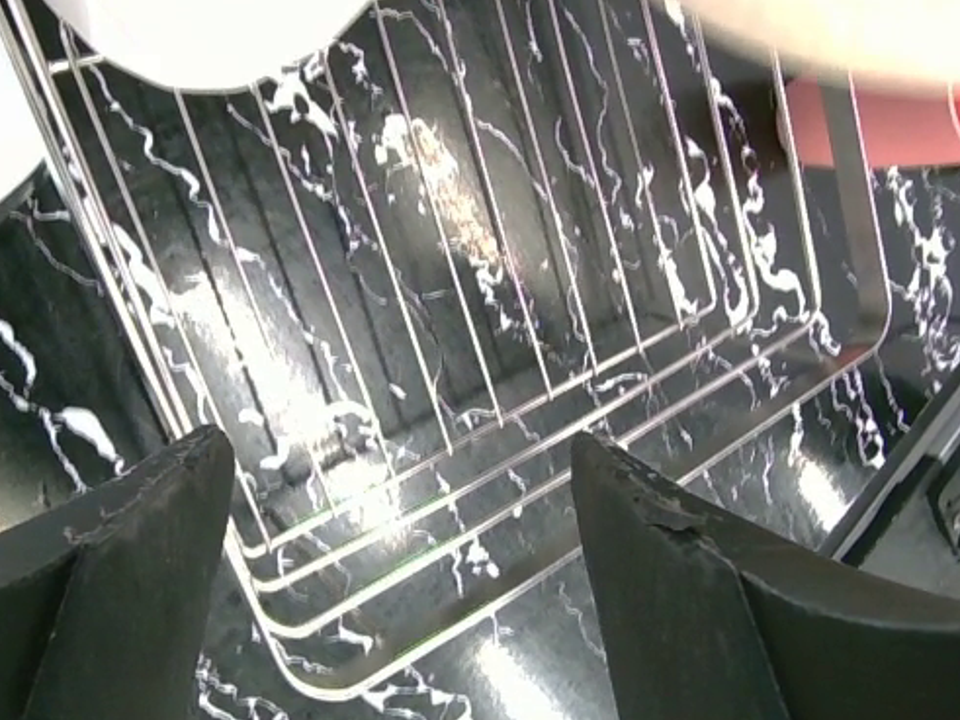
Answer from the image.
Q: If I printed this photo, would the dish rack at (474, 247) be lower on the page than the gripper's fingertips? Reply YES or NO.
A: NO
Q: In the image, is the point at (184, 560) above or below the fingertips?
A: below
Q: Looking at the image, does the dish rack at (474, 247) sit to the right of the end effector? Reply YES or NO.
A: YES
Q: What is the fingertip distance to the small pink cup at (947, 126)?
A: 367mm
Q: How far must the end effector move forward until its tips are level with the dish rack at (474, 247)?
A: 193mm
